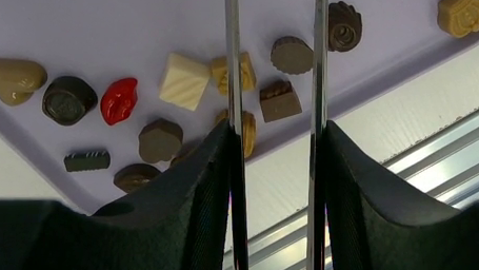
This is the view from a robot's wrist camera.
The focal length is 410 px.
<question>width of the chocolate seen at (344,23) less than 3 cm? Write 1 for yes and 0 for no.</question>
<answer>1</answer>
<question>Holding the camera still, in which sideways direction must the chocolate seen at (344,23) be moved to be centred in the image?</question>
<answer>Left</answer>
<question>Compared with the cream square seen at (185,79), which side is the chocolate seen at (344,23) on in the image, left or right?</question>
<answer>Right</answer>
<question>In the picture, does the path from the cream square seen at (185,79) to the chocolate seen at (344,23) go down or up?</question>
<answer>Up</answer>
<question>Is a gripper opening of 5 cm too small to fit around the cream square seen at (185,79)? Write 1 for yes and 0 for no.</question>
<answer>0</answer>
